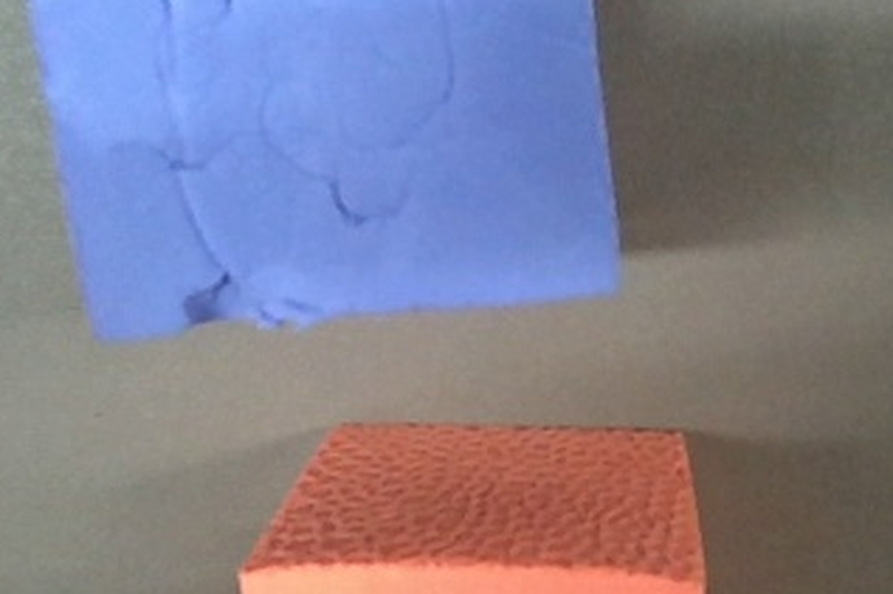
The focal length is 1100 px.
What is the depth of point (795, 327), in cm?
18.3
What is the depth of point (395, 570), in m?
0.138
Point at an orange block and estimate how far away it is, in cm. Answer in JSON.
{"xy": [477, 547], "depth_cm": 14.4}
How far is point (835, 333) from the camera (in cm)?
18.3
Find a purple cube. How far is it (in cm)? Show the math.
Location: (319, 85)
Endpoints: (39, 70), (591, 15)
Size in pixels = sqrt((591 - 39)**2 + (70 - 15)**2) = 555 px
True size ~ 5.8 cm
Distance = focal length * true size / size in pixels = 1100 * 5.8 / 555 = 11.5 cm
